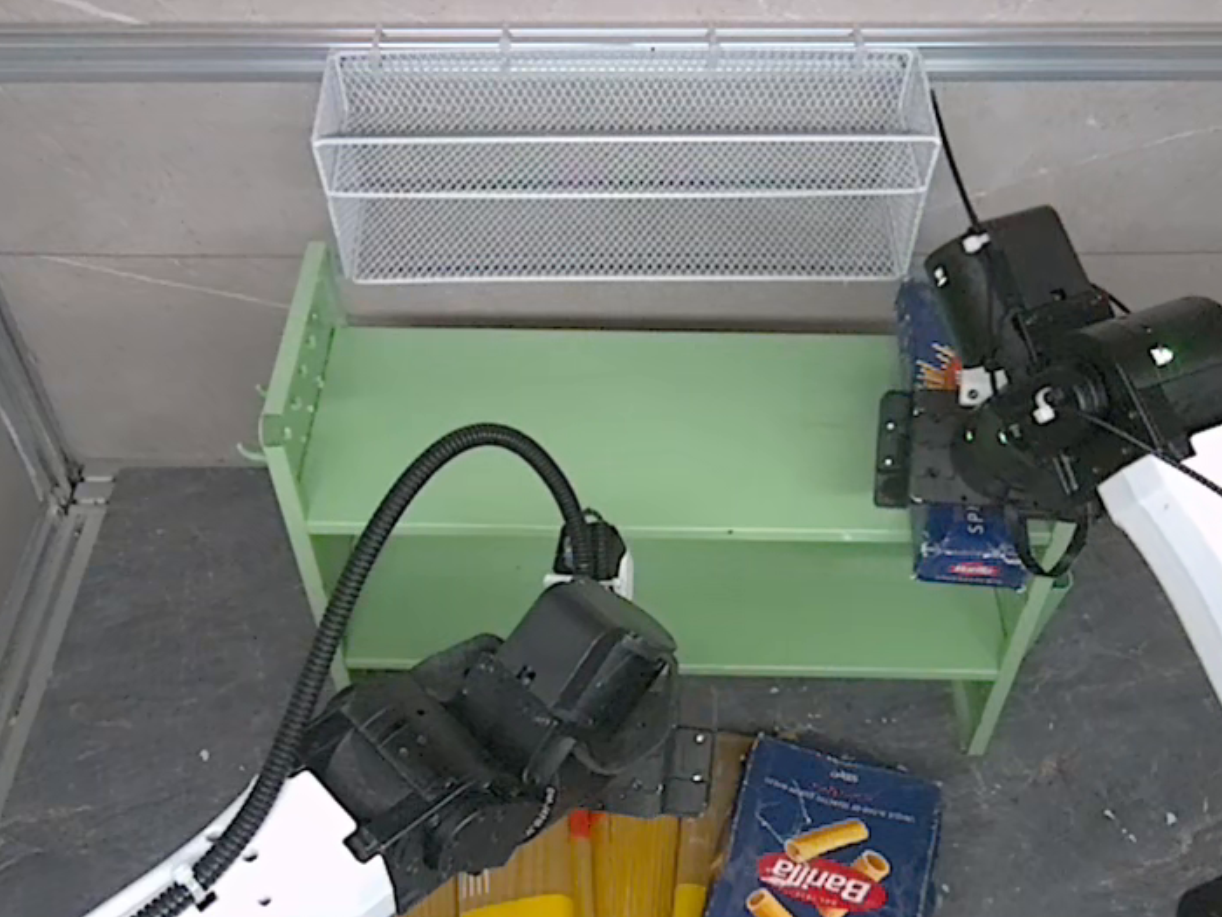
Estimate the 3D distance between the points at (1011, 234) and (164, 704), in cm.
77.0
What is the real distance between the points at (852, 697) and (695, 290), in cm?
37.6
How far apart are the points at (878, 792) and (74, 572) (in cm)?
74.7
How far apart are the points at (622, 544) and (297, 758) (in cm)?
23.4
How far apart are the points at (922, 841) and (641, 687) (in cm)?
40.6
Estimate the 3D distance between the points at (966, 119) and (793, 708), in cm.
48.7
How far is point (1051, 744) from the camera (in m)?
1.034
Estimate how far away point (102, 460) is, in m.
1.252
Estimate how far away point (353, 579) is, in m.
0.513
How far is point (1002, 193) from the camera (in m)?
1.042
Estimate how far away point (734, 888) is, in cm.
85.5
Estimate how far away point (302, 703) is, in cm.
49.4
